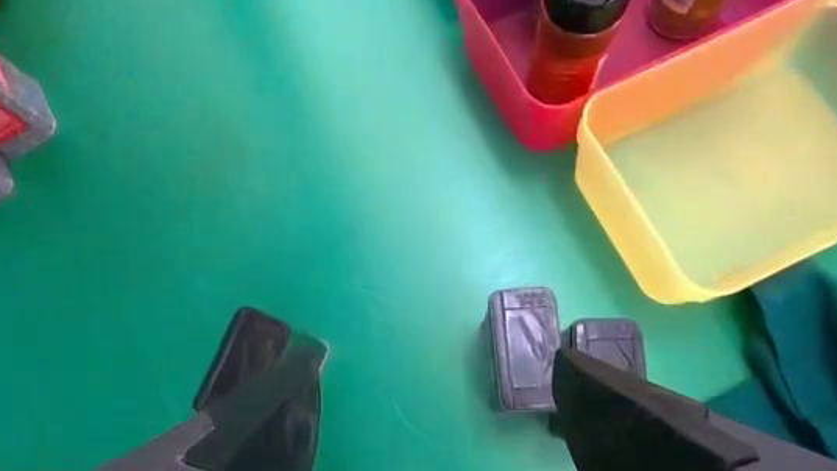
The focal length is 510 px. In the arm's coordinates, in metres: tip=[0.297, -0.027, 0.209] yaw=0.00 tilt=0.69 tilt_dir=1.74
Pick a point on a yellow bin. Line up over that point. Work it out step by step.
Yellow bin: at (730, 169)
Where the gripper would land: (458, 419)
Gap right in the image ≈ 0.180 m
Gap up in the image ≈ 0.156 m
Image right, in the arm's axes = (cos(yaw), sin(yaw)) = (cos(0.00), sin(0.00)) = (1.000, 0.000)
Image up, in the arm's axes = (-sin(yaw), cos(yaw)) = (0.000, 1.000)
Move = gap right × image right + gap up × image up = 0.180 × (1.000, 0.000) + 0.156 × (0.000, 1.000) = (0.180, 0.156) m
New position = tip + move = (0.297, -0.027) + (0.180, 0.156) = (0.477, 0.129) m
Distance to move = √(0.180² + 0.156²) = 0.238 m
Lined up already (within 0.02 m)? 0.238 ≥ 0.02, so no
